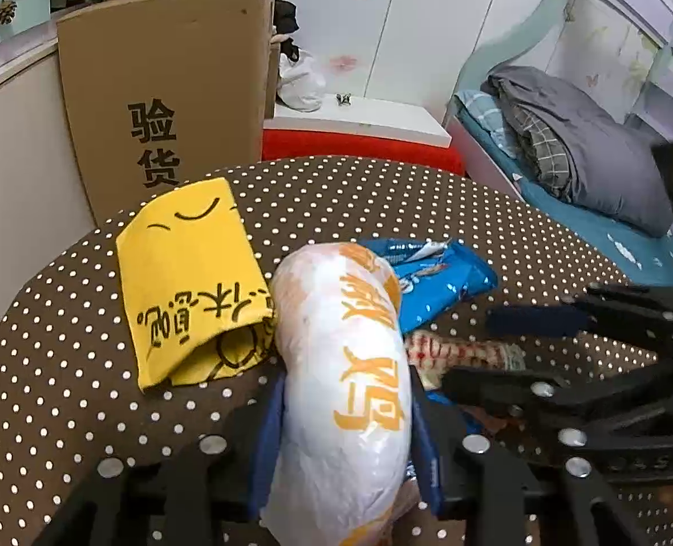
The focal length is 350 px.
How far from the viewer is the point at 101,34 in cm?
43.7

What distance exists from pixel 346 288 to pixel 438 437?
58 mm

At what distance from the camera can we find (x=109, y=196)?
0.727 meters

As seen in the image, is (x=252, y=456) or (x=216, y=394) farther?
(x=216, y=394)

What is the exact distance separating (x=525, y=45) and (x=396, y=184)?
4.786 ft

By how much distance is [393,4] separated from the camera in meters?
1.030

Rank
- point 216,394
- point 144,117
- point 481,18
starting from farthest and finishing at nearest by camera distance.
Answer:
point 481,18 > point 144,117 > point 216,394

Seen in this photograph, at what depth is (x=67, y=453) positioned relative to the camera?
10.3 cm

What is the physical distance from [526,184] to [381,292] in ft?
3.528

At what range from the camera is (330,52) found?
116.7 centimetres

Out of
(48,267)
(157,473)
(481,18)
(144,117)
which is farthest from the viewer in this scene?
(481,18)

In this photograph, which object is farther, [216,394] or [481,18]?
[481,18]

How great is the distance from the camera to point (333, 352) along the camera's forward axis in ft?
0.326

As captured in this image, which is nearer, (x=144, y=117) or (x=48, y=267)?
(x=48, y=267)

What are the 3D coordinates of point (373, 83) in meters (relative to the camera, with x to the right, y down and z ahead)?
(0.150, -0.778, 1.284)

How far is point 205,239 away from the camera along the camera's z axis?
0.461ft

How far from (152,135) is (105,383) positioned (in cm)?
68.0

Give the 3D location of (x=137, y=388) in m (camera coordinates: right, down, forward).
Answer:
(-0.090, 0.051, 0.133)

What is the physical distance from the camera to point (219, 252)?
136mm

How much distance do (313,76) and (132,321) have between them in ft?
3.763

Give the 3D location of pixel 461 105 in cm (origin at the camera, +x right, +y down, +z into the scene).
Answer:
(52.7, -71.8, 130.6)

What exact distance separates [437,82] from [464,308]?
1421mm

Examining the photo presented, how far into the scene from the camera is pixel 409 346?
0.161 m
